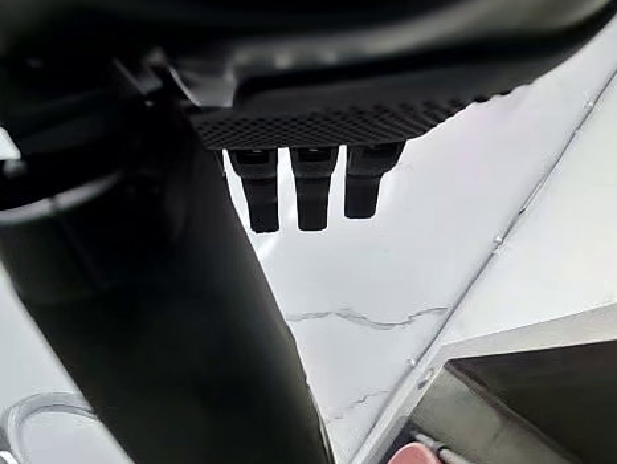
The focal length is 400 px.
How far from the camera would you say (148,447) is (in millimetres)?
60

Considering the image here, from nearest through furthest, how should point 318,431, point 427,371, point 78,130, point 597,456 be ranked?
1. point 78,130
2. point 318,431
3. point 597,456
4. point 427,371

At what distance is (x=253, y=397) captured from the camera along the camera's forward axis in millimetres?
62

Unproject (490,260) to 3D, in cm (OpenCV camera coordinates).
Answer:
(25.4, 4.1, 56.9)

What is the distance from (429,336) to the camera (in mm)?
545

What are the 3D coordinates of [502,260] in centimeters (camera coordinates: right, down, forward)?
(26.0, 4.0, 54.8)

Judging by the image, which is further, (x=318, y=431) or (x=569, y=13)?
(x=318, y=431)

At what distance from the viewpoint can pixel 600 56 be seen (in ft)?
2.175

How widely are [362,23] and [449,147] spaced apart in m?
0.634

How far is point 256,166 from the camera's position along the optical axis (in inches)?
5.34

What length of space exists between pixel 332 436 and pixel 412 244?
290mm

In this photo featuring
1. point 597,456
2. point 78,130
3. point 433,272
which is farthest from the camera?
point 433,272

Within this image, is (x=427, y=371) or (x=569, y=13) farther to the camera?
(x=427, y=371)

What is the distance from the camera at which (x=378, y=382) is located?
20.89 inches

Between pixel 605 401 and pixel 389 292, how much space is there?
36.2 cm

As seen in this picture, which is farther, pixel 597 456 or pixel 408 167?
pixel 408 167

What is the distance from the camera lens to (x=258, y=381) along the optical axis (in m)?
0.062

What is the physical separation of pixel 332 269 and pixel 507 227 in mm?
257

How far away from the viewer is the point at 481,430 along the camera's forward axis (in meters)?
0.369

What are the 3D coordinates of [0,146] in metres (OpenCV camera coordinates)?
(-0.479, -0.132, 0.612)

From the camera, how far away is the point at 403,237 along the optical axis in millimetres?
594

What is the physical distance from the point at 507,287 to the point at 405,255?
0.455ft

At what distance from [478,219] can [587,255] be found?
0.487ft
